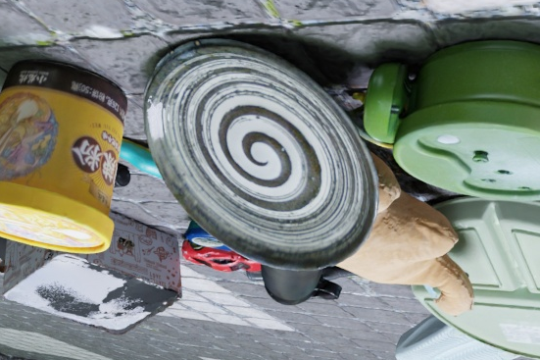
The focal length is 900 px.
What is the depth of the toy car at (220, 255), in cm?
104.6
